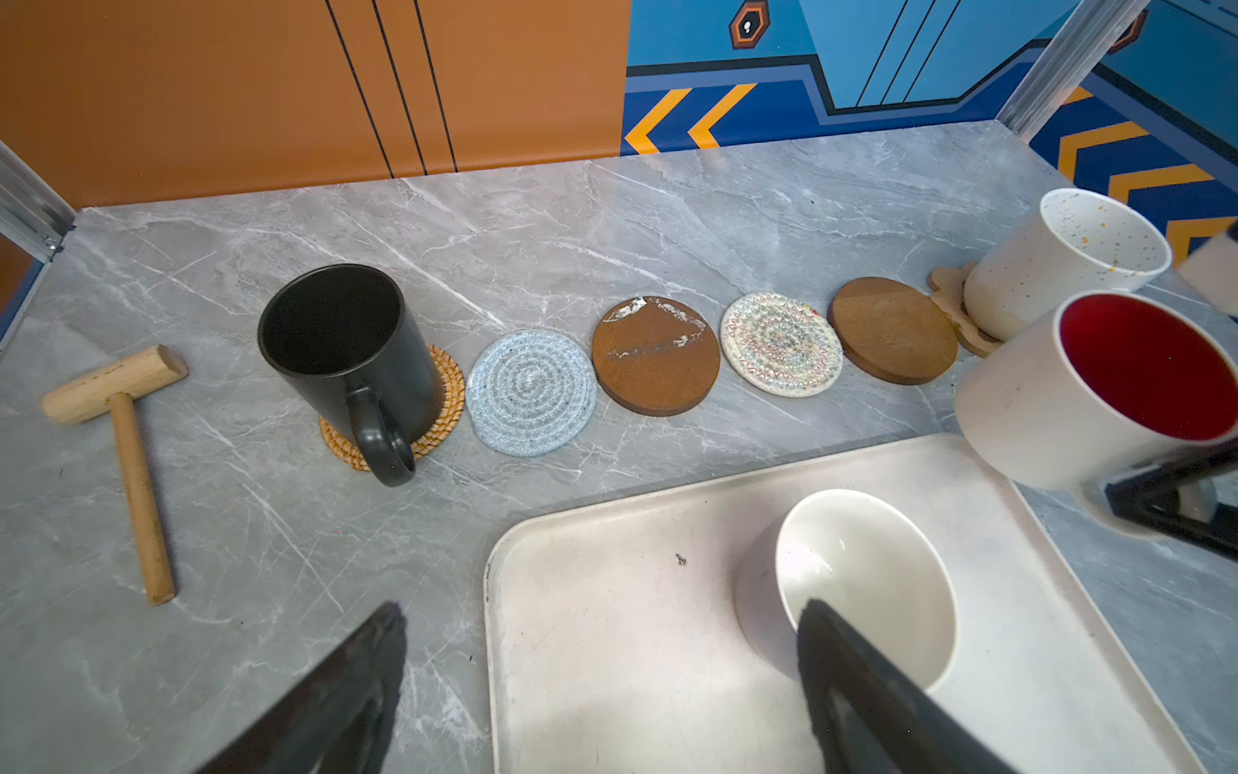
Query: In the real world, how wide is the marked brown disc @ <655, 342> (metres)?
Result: 0.108 meters
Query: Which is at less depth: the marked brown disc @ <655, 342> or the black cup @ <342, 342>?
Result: the black cup
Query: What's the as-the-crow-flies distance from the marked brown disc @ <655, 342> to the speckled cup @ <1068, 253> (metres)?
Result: 0.309 meters
